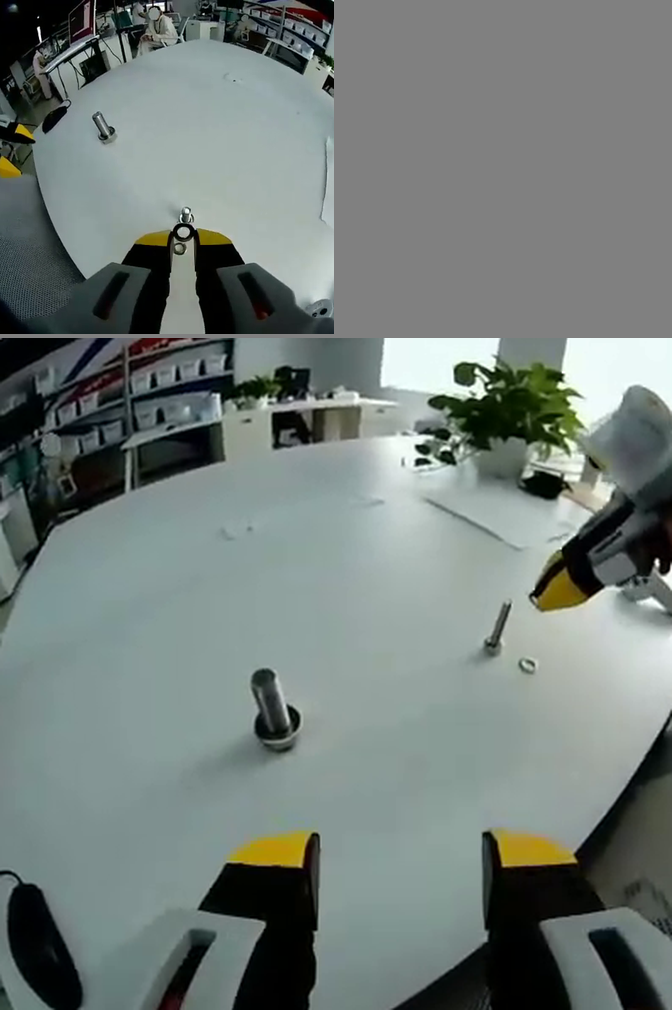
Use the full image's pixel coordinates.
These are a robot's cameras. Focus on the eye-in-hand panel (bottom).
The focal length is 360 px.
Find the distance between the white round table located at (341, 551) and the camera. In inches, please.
19

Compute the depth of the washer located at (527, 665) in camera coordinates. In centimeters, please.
32

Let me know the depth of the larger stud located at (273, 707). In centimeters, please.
24

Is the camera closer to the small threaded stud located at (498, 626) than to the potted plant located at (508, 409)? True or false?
true

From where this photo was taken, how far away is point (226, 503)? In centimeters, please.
65

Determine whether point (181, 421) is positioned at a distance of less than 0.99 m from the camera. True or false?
false

